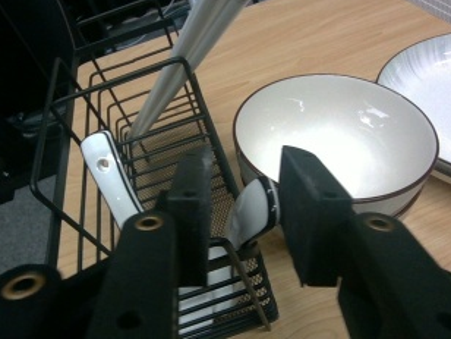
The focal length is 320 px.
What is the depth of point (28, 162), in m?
1.33
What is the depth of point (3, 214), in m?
1.18
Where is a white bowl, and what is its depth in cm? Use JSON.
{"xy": [334, 115], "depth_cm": 22.3}
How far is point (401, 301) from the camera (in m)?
0.05
